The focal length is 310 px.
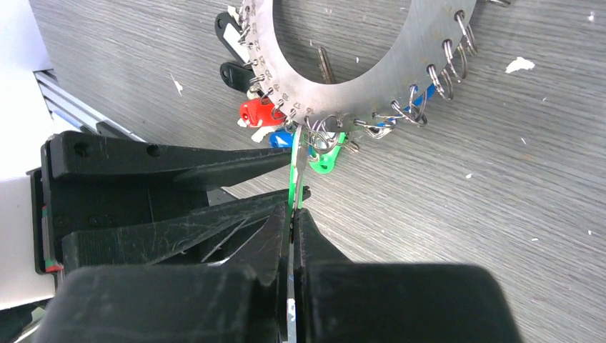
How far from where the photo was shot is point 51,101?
547mm

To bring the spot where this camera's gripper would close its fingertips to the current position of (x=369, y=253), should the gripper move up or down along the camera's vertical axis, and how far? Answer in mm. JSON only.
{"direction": "down", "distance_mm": 46}

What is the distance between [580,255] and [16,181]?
281 millimetres

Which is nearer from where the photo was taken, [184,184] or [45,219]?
[45,219]

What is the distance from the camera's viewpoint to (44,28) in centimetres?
43.2

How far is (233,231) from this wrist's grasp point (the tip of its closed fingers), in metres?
0.048

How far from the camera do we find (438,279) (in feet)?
0.110

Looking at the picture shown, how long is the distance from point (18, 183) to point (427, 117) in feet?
0.684

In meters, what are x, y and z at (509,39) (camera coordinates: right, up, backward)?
(0.096, 0.062, -0.140)

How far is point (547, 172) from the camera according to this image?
154mm

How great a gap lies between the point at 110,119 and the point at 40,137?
26.1cm

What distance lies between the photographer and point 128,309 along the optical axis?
32 mm

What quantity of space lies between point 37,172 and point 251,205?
0.103 m

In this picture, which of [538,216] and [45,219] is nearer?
[45,219]

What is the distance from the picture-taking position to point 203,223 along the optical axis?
160 mm

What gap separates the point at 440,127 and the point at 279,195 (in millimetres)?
99

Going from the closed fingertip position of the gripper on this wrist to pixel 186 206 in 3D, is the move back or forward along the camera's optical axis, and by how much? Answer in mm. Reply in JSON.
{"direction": "forward", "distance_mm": 46}

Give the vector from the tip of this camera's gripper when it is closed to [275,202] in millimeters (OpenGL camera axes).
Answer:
(-10, 3, -25)

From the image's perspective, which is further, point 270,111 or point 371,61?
point 270,111

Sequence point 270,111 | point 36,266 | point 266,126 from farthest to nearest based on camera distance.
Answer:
point 266,126 → point 270,111 → point 36,266

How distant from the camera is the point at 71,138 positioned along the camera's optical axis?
14.2 cm

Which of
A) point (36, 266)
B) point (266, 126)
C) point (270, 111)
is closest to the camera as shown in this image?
point (36, 266)

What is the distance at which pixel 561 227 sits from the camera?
0.161 meters

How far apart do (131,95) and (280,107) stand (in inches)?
10.16

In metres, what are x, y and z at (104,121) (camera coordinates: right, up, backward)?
(-0.283, 0.079, -0.446)

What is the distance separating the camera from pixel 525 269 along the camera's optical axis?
0.596ft

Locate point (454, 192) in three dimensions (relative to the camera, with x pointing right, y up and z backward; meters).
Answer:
(0.094, -0.010, -0.187)
